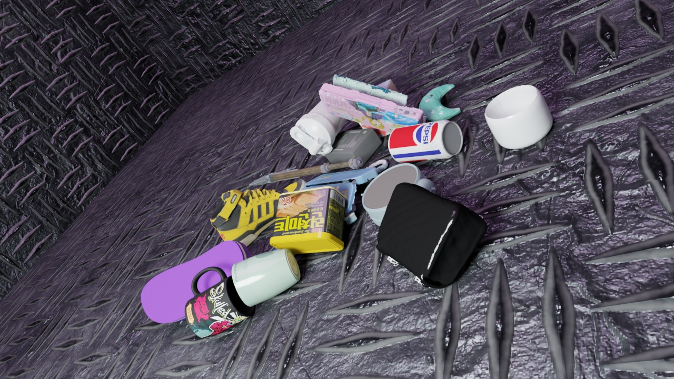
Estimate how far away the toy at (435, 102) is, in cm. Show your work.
Edge pixels: (426, 118), (460, 109)
Actual size parallel to the image plane: about 7.6 cm
Size in the image = sqrt((460 - 426)^2 + (118 - 109)^2) = 35 px
Focal length: about 480 px
Depth = focal length * actual size / size in the image = 480 * 7.6 / 35 = 104.2 cm
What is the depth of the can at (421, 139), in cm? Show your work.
Edge pixels: (387, 146), (463, 137)
Actual size parallel to the image plane: about 14.5 cm
Size in the image = sqrt((463 - 387)^2 + (146 - 137)^2) = 77 px
Depth = focal length * actual size / size in the image = 480 * 14.5 / 77 = 90.4 cm
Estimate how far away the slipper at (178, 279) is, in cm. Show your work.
Edge pixels: (150, 319), (233, 240)
Actual size parallel to the image plane: about 23.8 cm
Size in the image = sqrt((233 - 150)^2 + (319 - 240)^2) = 115 px
Depth = focal length * actual size / size in the image = 480 * 23.8 / 115 = 99.3 cm
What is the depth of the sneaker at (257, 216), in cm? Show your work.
Edge pixels: (234, 240), (299, 179)
Actual size parallel to the image plane: about 20.7 cm
Size in the image = sqrt((299 - 234)^2 + (240 - 179)^2) = 89 px
Depth = focal length * actual size / size in the image = 480 * 20.7 / 89 = 111.6 cm
